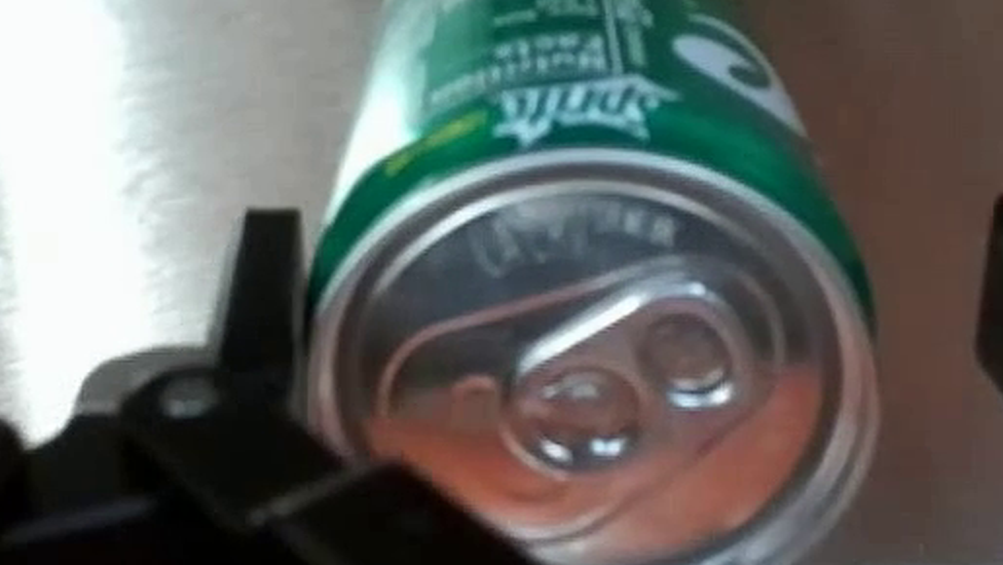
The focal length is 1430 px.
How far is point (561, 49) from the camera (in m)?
0.15
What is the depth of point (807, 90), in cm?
21.7
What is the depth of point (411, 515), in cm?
9.6
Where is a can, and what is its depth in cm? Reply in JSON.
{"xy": [591, 301], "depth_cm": 13.7}
